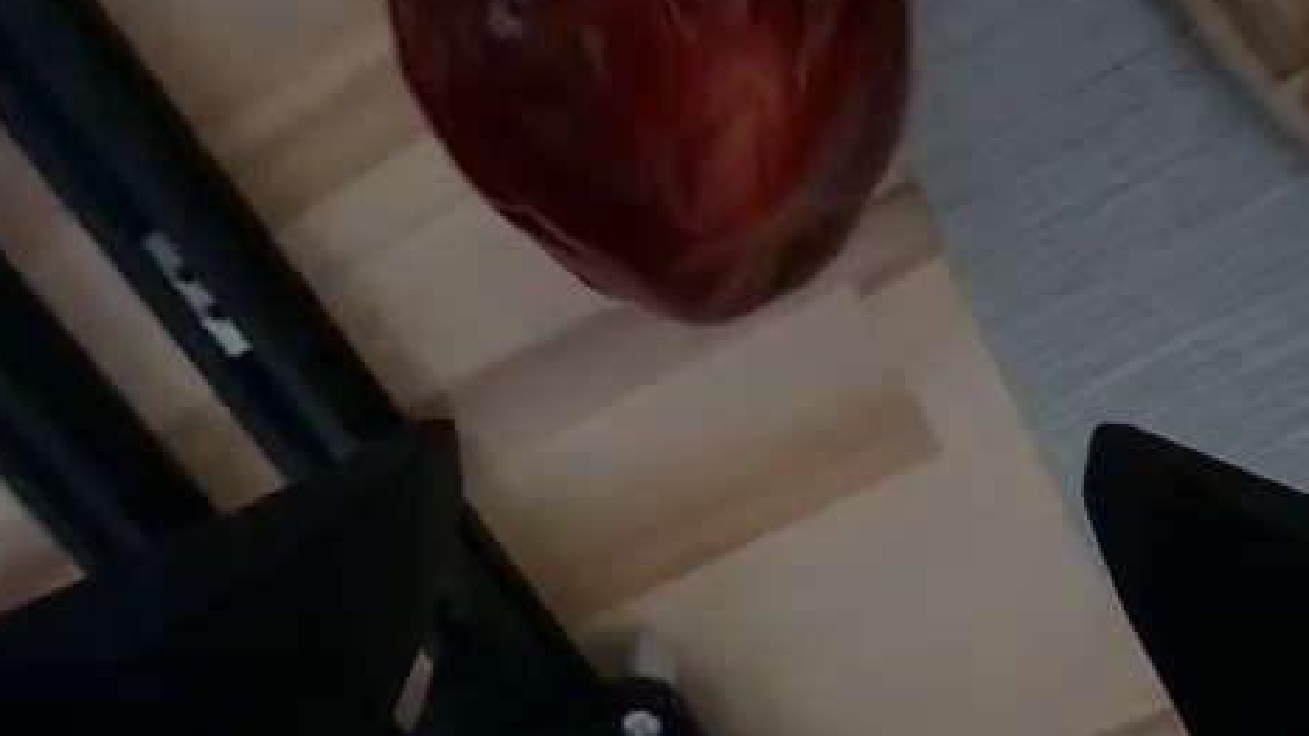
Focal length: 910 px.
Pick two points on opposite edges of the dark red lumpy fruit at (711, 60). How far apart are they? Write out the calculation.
Physical size ≈ 6.8 cm
Edge pixels: (403, 60), (908, 60)
Apparent size = 908 - 403 = 505 px
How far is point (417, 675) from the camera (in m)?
0.21
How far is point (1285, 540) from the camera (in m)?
0.08
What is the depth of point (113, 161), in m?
0.17
